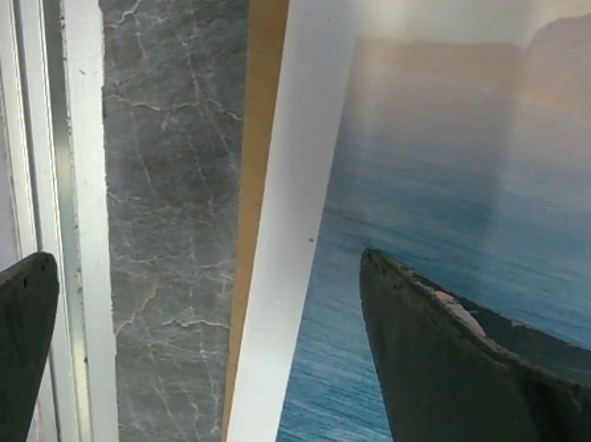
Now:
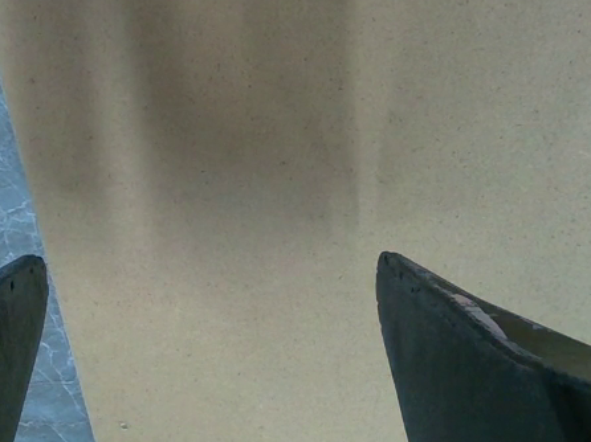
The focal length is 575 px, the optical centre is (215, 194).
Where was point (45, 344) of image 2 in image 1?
[194, 405]
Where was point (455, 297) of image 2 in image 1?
on the gripper
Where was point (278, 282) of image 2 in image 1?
hidden
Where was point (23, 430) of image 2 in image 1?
out of view
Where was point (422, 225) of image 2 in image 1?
out of view
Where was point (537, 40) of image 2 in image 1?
out of view
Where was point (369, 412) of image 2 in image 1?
out of view
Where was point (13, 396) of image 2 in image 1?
on the gripper
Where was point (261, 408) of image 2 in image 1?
out of view
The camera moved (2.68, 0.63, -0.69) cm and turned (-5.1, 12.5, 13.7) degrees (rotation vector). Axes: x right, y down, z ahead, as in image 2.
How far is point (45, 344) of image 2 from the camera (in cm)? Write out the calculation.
Match in image 1: (194, 405)
Lens distortion: small
Corrected for the turn = (194, 405) rotated by (5.1, -12.5, -13.7) degrees = (114, 367)
Parallax in x = 114 - 45 = 69 px
Pixels from centre = 114 - 215 = -101 px
Depth = (focal length × move right - pixels from centre × move ahead) / parallax = (575 × 2.68 - (-101) × (-0.69)) / 69 = (1541 - 69.69) / 69 = 1471.31 / 69 = 21.3 cm
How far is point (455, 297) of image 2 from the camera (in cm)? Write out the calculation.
Match in image 1: it moves with the camera, so can't triangulate
Estimated depth ≈ 10.9 cm
